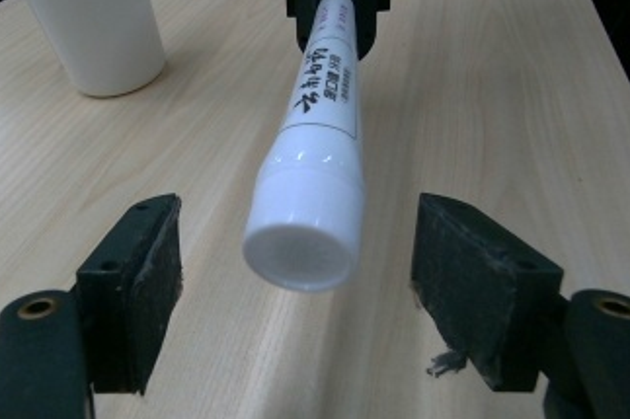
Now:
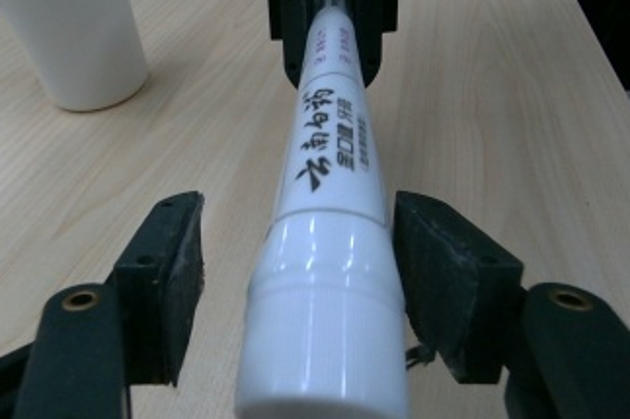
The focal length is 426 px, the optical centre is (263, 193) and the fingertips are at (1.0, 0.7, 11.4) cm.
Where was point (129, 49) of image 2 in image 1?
[148, 38]
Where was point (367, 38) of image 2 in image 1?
[367, 18]
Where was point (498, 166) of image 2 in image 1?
[496, 146]
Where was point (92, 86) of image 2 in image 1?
[113, 73]
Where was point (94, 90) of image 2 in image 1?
[115, 77]
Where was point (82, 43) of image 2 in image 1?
[105, 32]
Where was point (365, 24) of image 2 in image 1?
[368, 7]
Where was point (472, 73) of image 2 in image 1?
[477, 58]
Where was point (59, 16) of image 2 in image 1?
[84, 6]
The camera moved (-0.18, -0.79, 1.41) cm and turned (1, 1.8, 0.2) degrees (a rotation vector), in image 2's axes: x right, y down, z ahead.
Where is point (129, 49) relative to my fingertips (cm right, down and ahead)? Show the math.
Same point in image 1: (148, 38)
Lens distortion: small
Corrected for the turn = (148, 38) rotated by (-1, -1.8, -0.2) degrees = (134, 45)
Shift in x = 134 − 129 = 5 px, too small to triangulate
Estimated depth ≈ 26.8 cm
Right of the camera = (x − centre x) × depth / focal length = (129 − 263) × 26.8 / 426 = -8.4 cm
Down from the camera = (y − centre y) × depth / focal length = (49 − 193) × 26.8 / 426 = -9.1 cm
From the fingertips = (right, down, depth) − fingertips = (-8.4, -9.1, 26.8) − (1.0, 0.7, 11.4) = (-9.4, -9.8, 15.4) cm
Between the fingers? no
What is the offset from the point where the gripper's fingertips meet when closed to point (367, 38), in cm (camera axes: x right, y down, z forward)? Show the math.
Same point in image 1: (367, 18)
Lens distortion: small
Corrected for the turn = (367, 18) rotated by (-1, -1.8, -0.2) degrees = (352, 27)
Shift in x = 352 − 367 = -15 px
Pixels from centre = 352 − 263 = 89 px
Depth = (focal length × move right − pixels from centre × move ahead) / shift = (426 × (-0.18) − 89 × 1.41) / (-15) = (-76.68 − 125.49) / (-15) = -202.17 / (-15) = 13.5 cm
Right of the camera = (x − centre x) × depth / focal length = (367 − 263) × 13.5 / 426 = 3.3 cm
Down from the camera = (y − centre y) × depth / focal length = (38 − 193) × 13.5 / 426 = -4.9 cm
From the fingertips = (right, down, depth) − fingertips = (3.3, -4.9, 13.5) − (1.0, 0.7, 11.4) = (2.3, -5.6, 2.1) cm
Between the fingers? no
